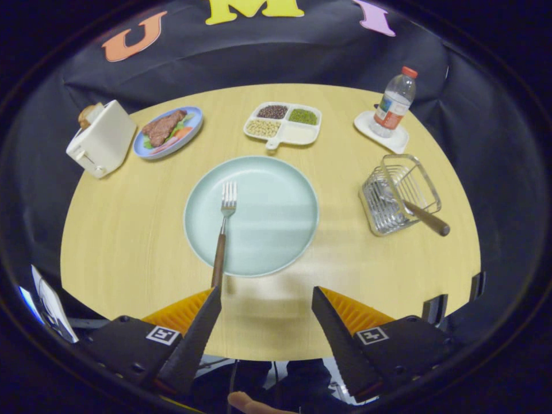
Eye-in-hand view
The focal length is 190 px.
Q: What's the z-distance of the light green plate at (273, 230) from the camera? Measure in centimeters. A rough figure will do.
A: Estimated at 27 centimeters.
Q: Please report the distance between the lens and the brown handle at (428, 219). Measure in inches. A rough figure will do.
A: It's about 6 inches away.
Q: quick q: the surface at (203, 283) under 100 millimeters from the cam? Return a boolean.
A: False
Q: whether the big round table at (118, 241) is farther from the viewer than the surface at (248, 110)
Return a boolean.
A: False
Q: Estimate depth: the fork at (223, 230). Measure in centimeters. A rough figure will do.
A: I'd estimate 26 centimeters.
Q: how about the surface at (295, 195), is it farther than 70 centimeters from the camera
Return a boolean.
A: False
